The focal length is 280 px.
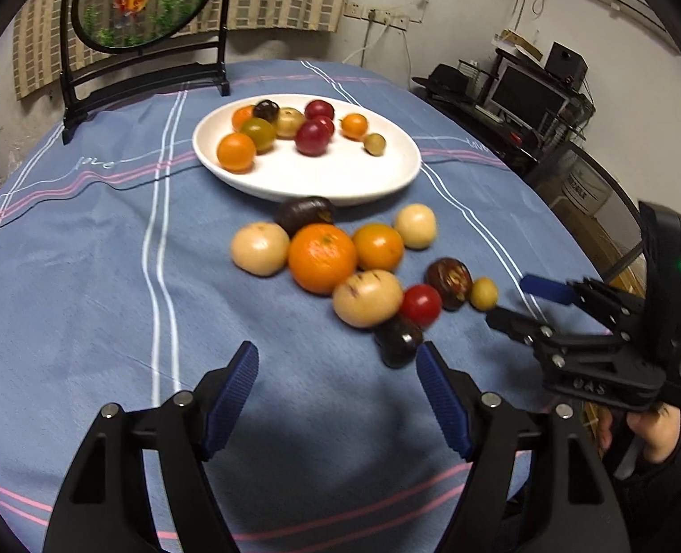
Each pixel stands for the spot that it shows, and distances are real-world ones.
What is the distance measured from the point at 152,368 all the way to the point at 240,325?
0.064 metres

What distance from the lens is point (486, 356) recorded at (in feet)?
0.595

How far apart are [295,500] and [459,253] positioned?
0.773 ft

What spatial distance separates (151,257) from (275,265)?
3.81 inches

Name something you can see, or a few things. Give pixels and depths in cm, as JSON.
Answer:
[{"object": "big dimpled-skin orange", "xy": [323, 257], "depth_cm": 16.7}, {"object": "smooth shiny orange tomato-like fruit", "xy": [378, 246], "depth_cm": 18.9}, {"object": "speckled pale lumpy fruit", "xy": [366, 297], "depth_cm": 15.0}]

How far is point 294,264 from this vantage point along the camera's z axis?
0.172 meters

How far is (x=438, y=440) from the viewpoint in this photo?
135mm

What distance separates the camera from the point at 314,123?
0.861ft

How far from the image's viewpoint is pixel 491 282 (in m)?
0.200

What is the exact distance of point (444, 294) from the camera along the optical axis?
0.630 feet

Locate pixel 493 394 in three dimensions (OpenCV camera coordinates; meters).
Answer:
(0.051, 0.039, 0.074)

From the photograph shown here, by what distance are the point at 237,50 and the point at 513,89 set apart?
1.385m

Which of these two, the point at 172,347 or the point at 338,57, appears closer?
the point at 172,347

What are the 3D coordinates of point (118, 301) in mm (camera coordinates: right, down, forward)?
(-157, 18, 147)

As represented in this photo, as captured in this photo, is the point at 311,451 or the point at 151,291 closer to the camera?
the point at 311,451

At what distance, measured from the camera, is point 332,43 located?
2.926 feet

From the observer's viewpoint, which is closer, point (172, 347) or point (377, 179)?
point (172, 347)

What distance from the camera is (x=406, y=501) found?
0.106 m
